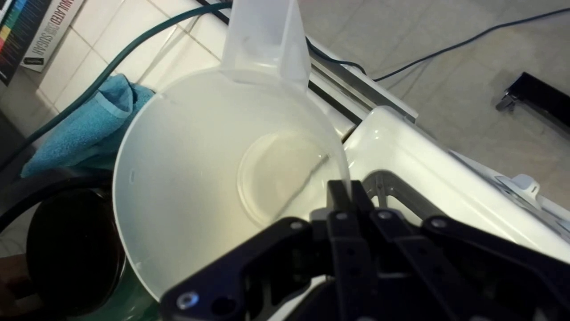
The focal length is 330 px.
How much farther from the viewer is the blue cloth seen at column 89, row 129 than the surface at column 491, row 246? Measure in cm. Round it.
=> 27 cm
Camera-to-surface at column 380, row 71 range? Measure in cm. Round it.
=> 128 cm
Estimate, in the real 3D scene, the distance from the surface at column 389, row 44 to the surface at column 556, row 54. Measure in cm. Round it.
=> 54 cm
